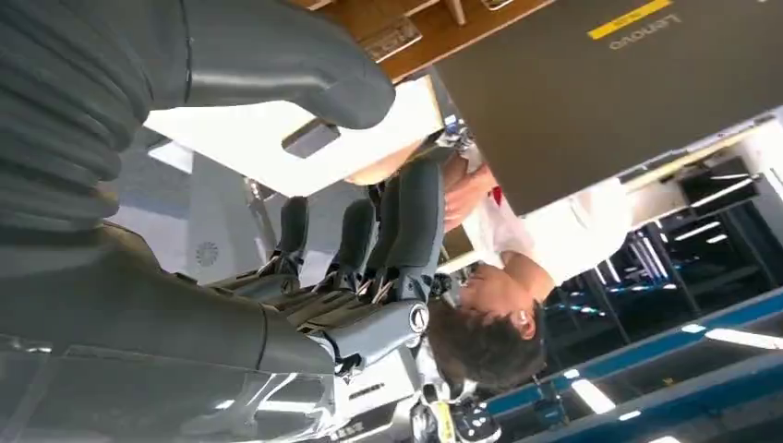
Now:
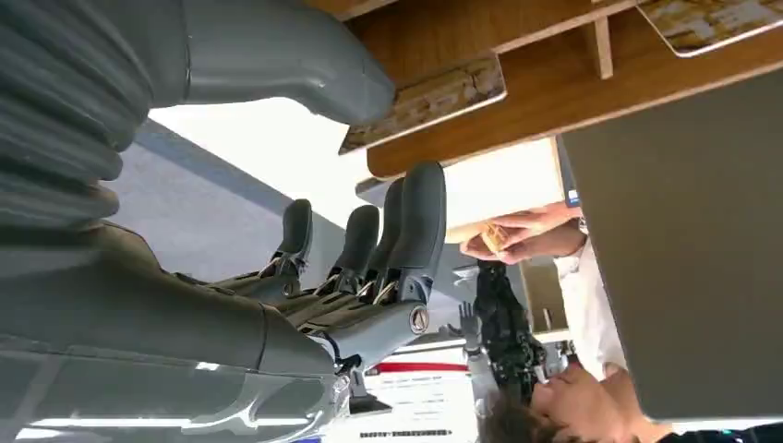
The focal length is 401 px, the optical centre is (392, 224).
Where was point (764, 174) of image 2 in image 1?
[553, 73]
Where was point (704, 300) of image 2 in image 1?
[535, 148]
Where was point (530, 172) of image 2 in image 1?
[416, 108]
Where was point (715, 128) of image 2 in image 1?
[525, 50]
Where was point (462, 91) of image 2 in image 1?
[397, 38]
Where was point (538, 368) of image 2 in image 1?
[449, 295]
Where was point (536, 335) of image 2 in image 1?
[441, 269]
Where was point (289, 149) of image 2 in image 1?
[226, 119]
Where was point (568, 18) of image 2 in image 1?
out of view
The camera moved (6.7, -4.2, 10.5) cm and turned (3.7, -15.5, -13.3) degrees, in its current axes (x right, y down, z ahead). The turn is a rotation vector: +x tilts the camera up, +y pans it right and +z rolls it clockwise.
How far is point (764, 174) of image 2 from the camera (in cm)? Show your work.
In image 1: (553, 73)
Lens distortion: small
Without the rotation = (553, 73) rotated by (-3.7, 15.5, 13.3) degrees = (727, 139)
Parallax in x = 727 - 764 = -37 px
Pixels from centre = 727 - 392 = 335 px
Depth = (focal length * move right - pixels from centre * move ahead) / parallax = (401 * 6.7 - 335 * 10.5) / (-37) = (2686.7 - 3517.5) / (-37) = -830.8 / (-37) = 22.5 cm
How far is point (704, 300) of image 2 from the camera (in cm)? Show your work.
In image 1: (535, 148)
Lens distortion: small
Without the rotation = (535, 148) rotated by (-3.7, 15.5, 13.3) degrees = (685, 218)
Parallax in y = 218 - 300 = -82 px
Pixels from centre = 218 - 224 = -6 px
Depth = (focal length * move down - pixels from centre * move ahead) / parallax = (401 * (-4.2) - (-6) * 10.5) / (-82) = (-1684.2 - (-63)) / (-82) = -1621.2 / (-82) = 19.8 cm
